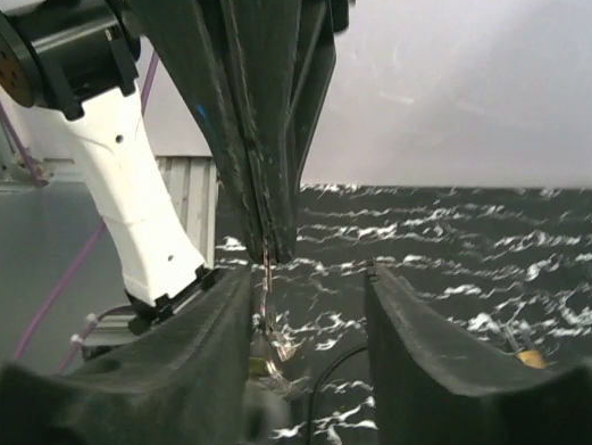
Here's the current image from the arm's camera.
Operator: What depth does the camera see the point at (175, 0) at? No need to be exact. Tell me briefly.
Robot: Maybe 11 cm.
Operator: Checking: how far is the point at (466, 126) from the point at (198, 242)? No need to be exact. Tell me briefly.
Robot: Looks like 46 cm.
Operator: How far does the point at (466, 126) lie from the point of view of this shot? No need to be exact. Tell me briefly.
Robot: Approximately 78 cm.
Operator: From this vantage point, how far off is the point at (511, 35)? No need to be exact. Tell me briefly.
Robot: Close to 66 cm.
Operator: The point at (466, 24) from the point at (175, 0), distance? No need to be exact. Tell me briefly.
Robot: roughly 63 cm
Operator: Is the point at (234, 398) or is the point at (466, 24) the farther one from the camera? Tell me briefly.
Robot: Looks like the point at (466, 24).
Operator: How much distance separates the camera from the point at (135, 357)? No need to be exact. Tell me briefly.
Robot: About 8 cm.
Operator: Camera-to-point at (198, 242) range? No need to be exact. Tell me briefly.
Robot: Close to 69 cm.
